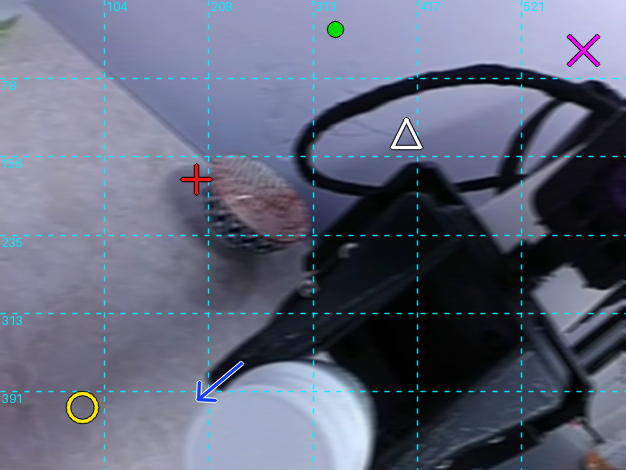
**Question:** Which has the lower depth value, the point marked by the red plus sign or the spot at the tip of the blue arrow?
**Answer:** spot at the tip of the blue arrow

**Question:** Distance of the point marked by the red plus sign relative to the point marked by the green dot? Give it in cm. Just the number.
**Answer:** 23.7

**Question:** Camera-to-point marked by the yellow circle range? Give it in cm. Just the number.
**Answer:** 34.1

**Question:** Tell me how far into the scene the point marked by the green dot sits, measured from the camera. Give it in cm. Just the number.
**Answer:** 63.5

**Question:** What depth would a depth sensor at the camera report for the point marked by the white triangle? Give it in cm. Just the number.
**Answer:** 66.1

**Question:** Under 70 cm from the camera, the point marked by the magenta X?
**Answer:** Yes.

